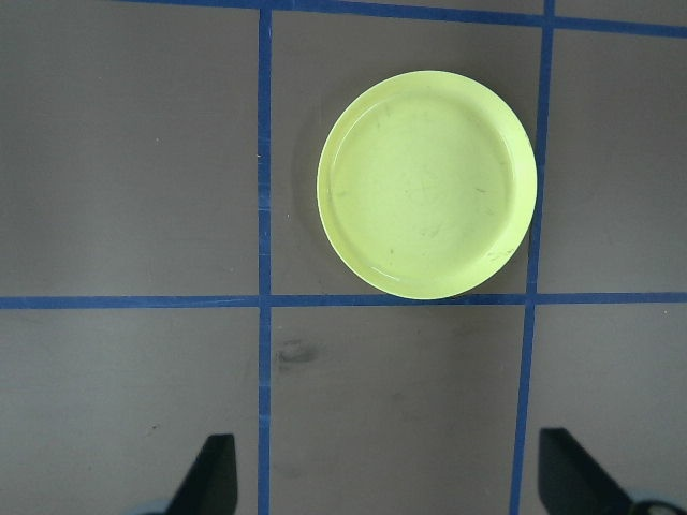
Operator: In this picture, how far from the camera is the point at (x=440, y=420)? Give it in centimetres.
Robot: 45.6cm
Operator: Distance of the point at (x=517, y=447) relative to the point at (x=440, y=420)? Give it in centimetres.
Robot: 8.3cm
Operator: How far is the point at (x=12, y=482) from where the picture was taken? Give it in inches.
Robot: 16.3in
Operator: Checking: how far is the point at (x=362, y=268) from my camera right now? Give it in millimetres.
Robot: 417mm
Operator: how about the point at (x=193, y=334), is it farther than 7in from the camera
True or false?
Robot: True
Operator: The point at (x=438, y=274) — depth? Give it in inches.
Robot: 17.0in
